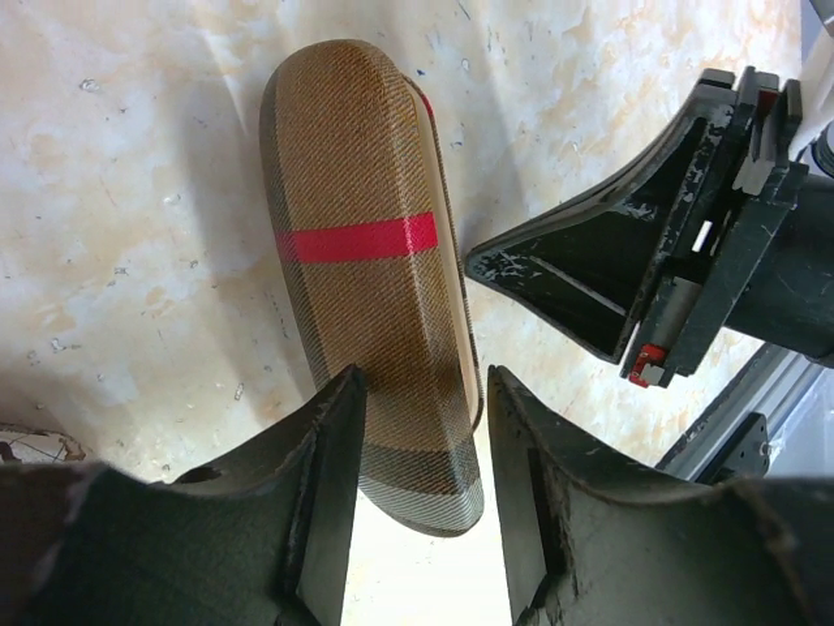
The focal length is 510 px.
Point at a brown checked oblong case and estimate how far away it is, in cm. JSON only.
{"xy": [348, 133], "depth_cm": 12.5}
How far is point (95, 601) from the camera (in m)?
0.037
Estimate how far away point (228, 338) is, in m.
0.183
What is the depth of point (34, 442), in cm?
13.3
